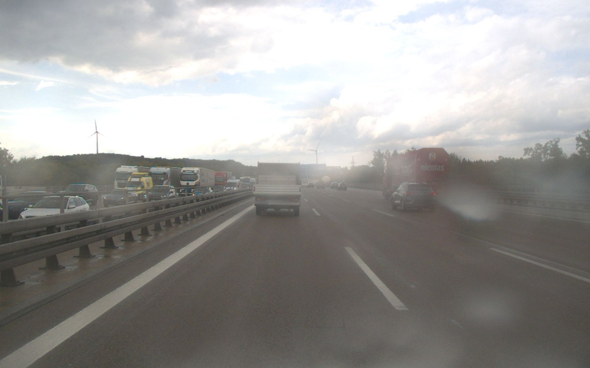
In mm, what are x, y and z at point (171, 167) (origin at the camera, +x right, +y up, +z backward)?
(-17664, 2262, -74637)

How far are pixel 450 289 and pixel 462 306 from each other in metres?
1.01

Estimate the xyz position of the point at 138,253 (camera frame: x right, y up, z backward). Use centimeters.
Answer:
(-307, -131, -1027)

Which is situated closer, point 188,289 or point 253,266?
point 188,289

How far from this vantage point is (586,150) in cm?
4089

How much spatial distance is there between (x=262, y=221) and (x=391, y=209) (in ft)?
35.1

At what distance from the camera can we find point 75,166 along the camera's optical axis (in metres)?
75.6

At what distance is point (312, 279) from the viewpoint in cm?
780

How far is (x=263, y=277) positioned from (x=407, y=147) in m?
31.2

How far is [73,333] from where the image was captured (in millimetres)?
5035

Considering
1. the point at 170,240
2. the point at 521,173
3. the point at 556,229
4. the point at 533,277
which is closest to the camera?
the point at 533,277

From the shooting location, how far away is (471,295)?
22.7ft

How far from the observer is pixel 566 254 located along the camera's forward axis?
10.8 metres

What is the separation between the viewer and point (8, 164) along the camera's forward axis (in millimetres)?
75244

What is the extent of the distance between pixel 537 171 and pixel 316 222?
59168 mm

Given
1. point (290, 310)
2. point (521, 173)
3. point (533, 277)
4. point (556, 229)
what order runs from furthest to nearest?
point (521, 173) > point (556, 229) > point (533, 277) > point (290, 310)

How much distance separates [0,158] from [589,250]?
274 feet

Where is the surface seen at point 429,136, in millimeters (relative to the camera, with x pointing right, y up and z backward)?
(9748, 3264, -37491)

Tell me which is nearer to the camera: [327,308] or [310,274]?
[327,308]

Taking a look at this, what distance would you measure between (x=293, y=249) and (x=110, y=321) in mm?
6151

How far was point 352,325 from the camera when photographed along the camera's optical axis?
5.44 m

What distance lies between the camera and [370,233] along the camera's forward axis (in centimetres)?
1510

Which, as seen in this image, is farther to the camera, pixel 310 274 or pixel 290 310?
pixel 310 274
